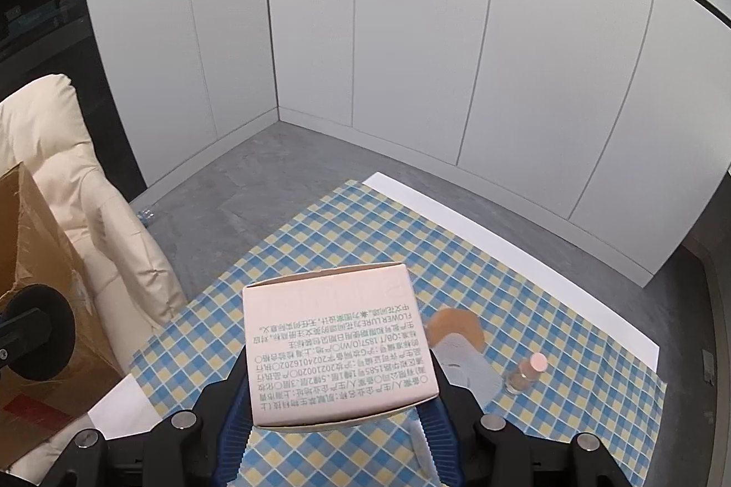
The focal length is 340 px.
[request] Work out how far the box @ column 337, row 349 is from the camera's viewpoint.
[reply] Around 9.1cm.
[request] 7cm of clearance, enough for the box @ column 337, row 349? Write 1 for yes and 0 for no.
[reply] 1
